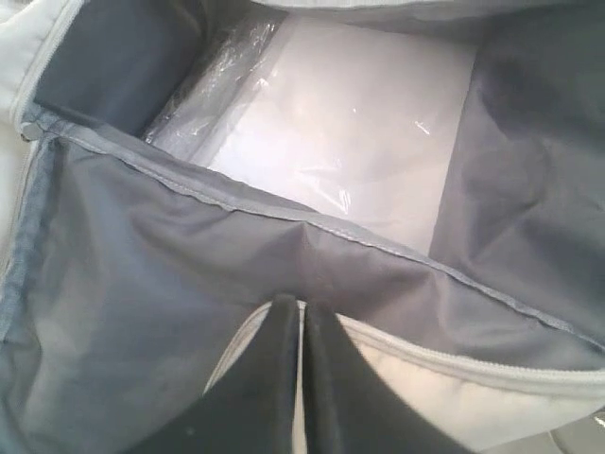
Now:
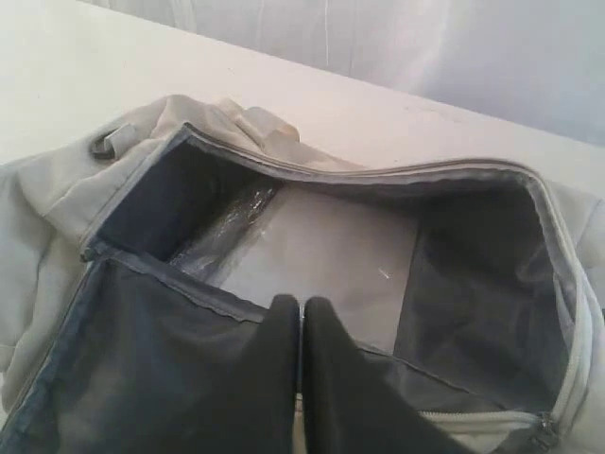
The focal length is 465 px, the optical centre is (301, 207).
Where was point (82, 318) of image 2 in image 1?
[42, 211]
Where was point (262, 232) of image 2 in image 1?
[263, 82]
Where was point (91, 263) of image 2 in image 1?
[36, 143]
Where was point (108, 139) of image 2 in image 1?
out of view
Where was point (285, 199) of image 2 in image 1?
[291, 34]
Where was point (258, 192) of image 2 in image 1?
[254, 27]
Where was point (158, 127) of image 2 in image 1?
out of view
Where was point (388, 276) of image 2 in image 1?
[429, 133]
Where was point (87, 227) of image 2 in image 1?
[13, 97]
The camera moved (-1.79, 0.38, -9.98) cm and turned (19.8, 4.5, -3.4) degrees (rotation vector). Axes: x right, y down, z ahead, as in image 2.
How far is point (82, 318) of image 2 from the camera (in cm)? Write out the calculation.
Match in image 1: (42, 211)
Lens distortion: small
Corrected for the turn = (42, 211) rotated by (-19.8, -4.5, 3.4) degrees = (-31, 365)
Disparity in x = -31 − 82 = -113 px
Pixels from centre = -31 − 301 = -332 px
Depth = (focal length × move right − pixels from centre × move ahead) / disparity = (465 × (-1.79) − (-332) × (-9.98)) / (-113) = (-832.35 − 3313.36) / (-113) = -4145.71 / (-113) = 36.7 cm
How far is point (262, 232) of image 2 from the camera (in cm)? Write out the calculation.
Match in image 1: (263, 82)
Lens distortion: small
Corrected for the turn = (263, 82) rotated by (-19.8, -4.5, 3.4) degrees = (230, 242)
Disparity in x = 230 − 262 = -32 px
Pixels from centre = 230 − 301 = -71 px
Depth = (focal length × move right − pixels from centre × move ahead) / disparity = (465 × (-1.79) − (-71) × (-9.98)) / (-32) = (-832.35 − 708.58) / (-32) = -1540.93 / (-32) = 48.2 cm
